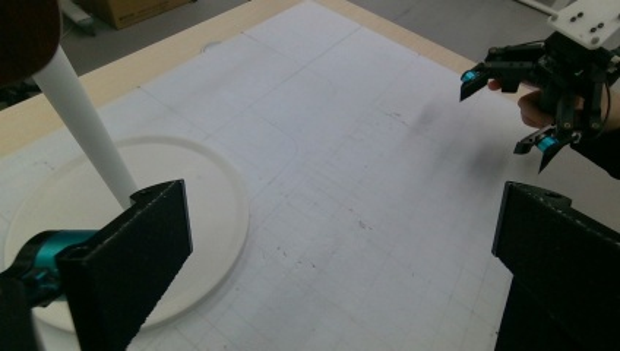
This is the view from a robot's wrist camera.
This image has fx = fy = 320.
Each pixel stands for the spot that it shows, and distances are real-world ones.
Quick check: how far is pixel 484,34 from pixel 483,209? Tell me briefly.
=> Estimated: 212.0 centimeters.
Quick check: how far is pixel 201,149 from pixel 361,76? Tell me briefly.
=> Estimated: 28.7 centimeters.
Quick check: how far is pixel 9,253 from pixel 364,89? Tell me briefly.
=> Estimated: 45.3 centimeters.
Which has the lower depth value, pixel 483,209 or pixel 361,76? Answer in a sentence.
=> Pixel 483,209 is nearer.
What distance separates pixel 363,132 from the camera? Tell me briefly.
=> Roughly 43.5 centimeters from the viewpoint.
Work out whether pixel 484,34 or pixel 201,149 is the more distant one. Answer in a sentence.
=> It's pixel 484,34.
Is pixel 9,253 nearer to the camera than pixel 364,89, or the other way round? Tell me briefly.
=> Looks like pixel 9,253.
